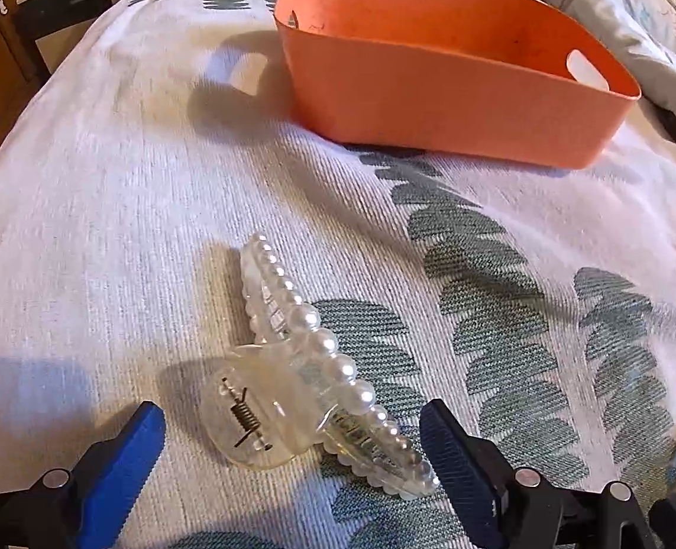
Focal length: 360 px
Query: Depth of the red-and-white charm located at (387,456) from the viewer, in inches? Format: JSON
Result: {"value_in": null}
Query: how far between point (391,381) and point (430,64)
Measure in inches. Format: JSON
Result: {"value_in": 4.9}
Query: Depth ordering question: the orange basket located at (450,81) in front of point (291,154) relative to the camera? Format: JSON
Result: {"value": true}
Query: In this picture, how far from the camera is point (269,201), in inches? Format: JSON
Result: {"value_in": 6.2}
